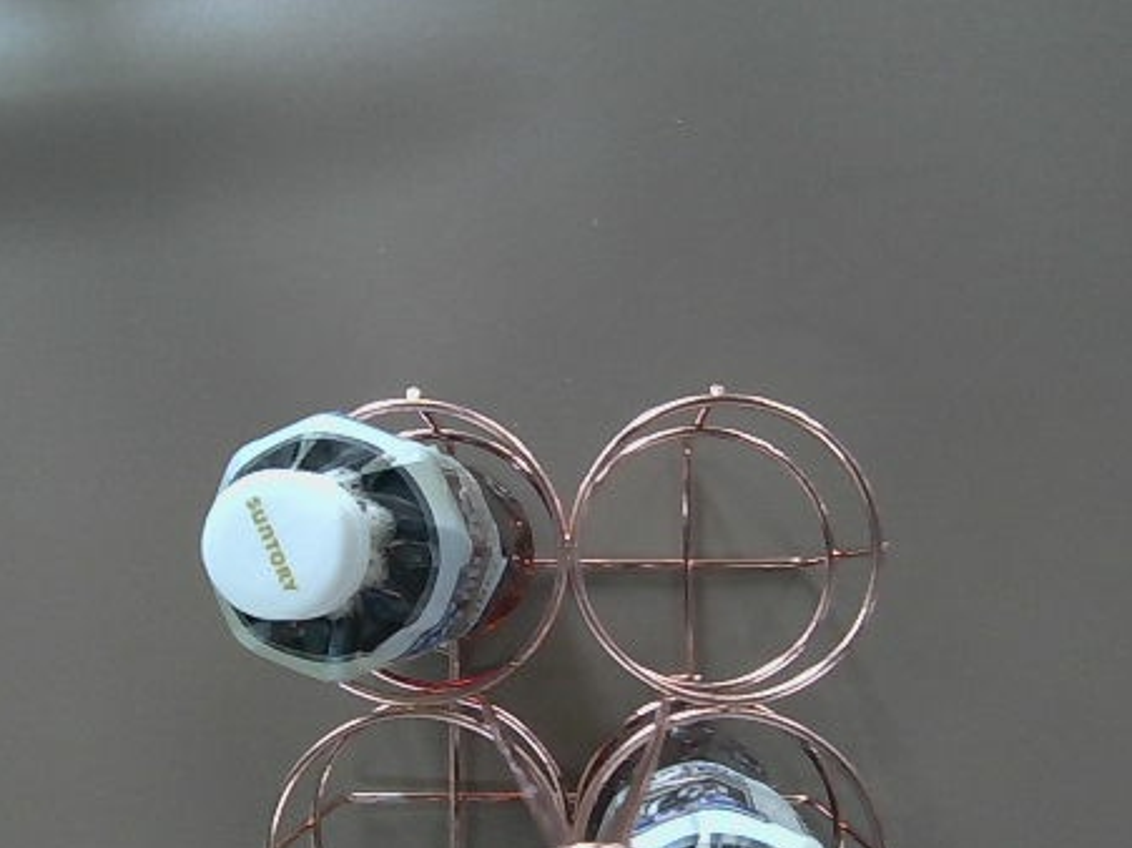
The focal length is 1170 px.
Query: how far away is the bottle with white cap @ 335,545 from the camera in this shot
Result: Its depth is about 234 mm.
